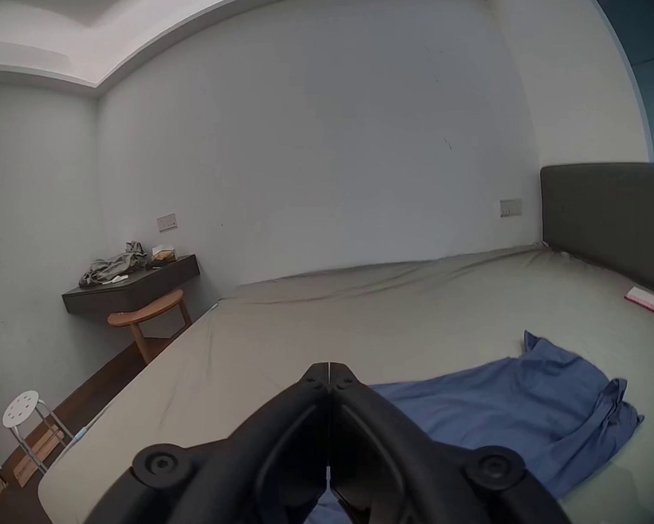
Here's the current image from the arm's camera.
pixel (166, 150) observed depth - 129 centimetres
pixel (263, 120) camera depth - 120 centimetres
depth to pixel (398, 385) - 48 centimetres
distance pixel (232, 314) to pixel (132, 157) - 146 centimetres
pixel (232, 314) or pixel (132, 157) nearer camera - pixel (232, 314)
